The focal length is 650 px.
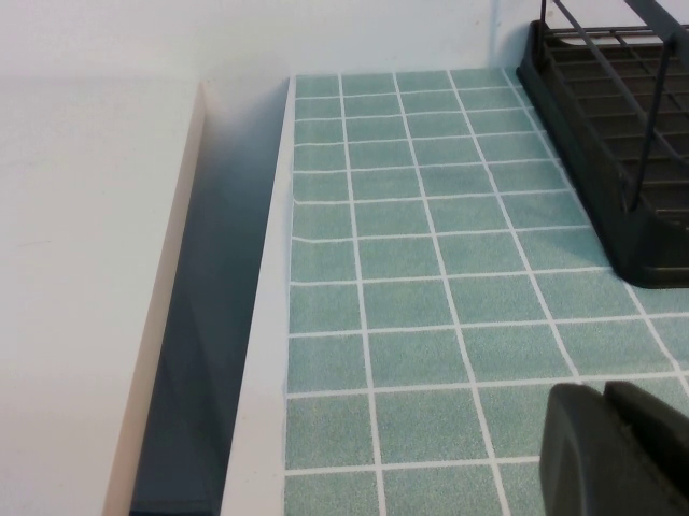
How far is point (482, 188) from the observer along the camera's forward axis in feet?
1.471

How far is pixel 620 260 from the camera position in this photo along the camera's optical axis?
37.0 cm

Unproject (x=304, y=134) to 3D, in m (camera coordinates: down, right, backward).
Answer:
(-0.103, -0.034, -0.518)

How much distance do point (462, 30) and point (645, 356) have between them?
0.369m

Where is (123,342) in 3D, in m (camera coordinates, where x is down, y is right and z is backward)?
(0.041, -0.117, -0.345)

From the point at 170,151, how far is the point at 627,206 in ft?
1.084

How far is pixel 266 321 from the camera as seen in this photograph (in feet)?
1.143

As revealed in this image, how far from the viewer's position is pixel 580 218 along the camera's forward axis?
0.417 m

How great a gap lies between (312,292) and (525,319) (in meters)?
0.116

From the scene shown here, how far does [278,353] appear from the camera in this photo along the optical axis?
331mm

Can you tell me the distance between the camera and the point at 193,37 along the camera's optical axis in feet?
1.938

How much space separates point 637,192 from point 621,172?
3.0 cm

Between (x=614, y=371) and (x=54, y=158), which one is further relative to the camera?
(x=54, y=158)

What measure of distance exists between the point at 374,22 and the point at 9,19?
324 mm

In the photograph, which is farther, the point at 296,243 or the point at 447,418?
the point at 296,243

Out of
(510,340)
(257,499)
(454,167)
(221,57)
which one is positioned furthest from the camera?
(221,57)

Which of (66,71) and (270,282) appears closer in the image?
(270,282)

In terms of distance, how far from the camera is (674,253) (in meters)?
0.349

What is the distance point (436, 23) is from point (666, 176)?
0.264 meters

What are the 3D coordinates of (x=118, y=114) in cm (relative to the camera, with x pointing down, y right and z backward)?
(-12.7, -19.4, -55.9)

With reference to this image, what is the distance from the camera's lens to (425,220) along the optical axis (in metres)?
0.420

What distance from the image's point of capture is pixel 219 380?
84.0cm

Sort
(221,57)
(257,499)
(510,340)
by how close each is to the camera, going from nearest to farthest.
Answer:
1. (257,499)
2. (510,340)
3. (221,57)
